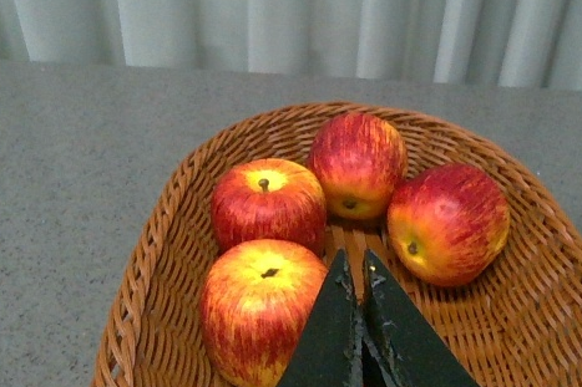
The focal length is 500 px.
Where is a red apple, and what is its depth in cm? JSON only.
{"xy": [268, 198], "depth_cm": 28.7}
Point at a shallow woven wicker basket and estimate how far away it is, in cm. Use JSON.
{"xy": [545, 329], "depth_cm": 26.1}
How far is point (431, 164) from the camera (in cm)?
38.7
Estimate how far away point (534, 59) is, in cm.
61.8
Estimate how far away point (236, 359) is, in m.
0.23
